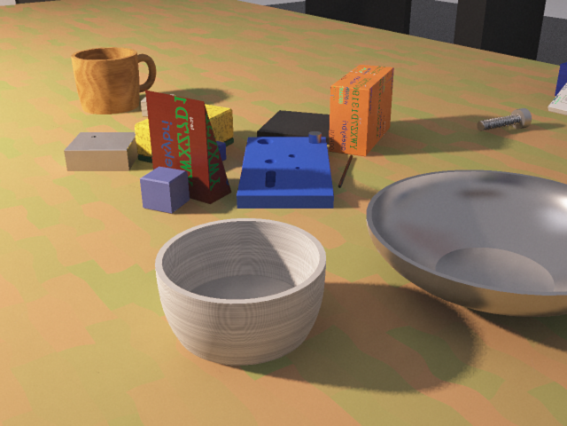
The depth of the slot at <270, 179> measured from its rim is 0.011m.
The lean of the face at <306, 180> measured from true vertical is 90 deg.
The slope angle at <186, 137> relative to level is 90 deg.
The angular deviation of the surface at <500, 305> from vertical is 31 deg.
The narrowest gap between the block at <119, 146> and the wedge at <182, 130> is 0.051m.
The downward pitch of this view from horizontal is 26 deg.
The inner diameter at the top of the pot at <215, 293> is 0.094m.
